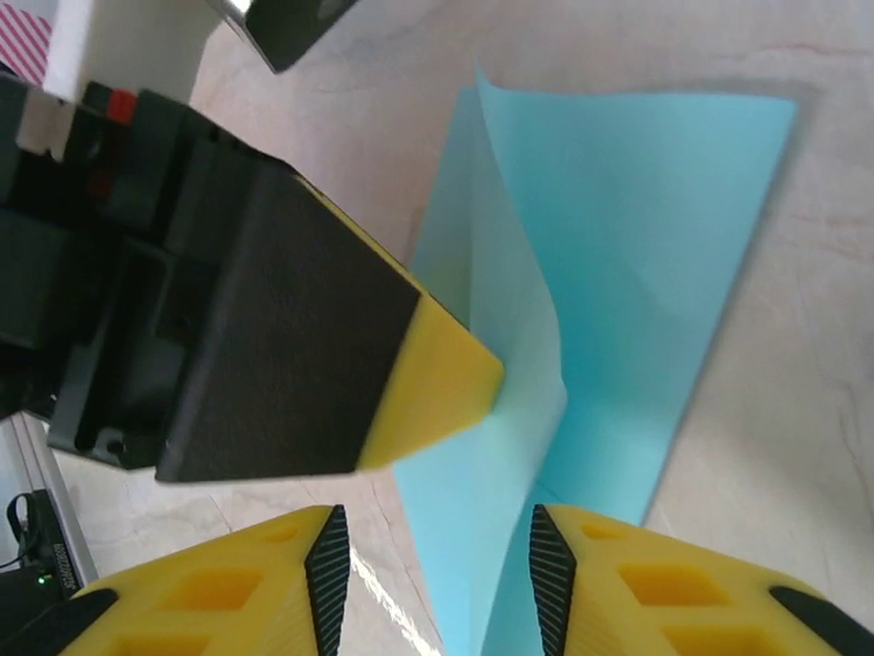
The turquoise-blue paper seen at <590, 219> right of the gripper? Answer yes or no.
yes
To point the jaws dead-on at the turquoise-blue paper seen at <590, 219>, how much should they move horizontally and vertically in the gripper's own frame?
You'd move 3.8 cm to the right and 3.8 cm up.
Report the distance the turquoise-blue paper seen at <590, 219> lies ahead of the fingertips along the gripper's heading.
6.4 cm ahead.
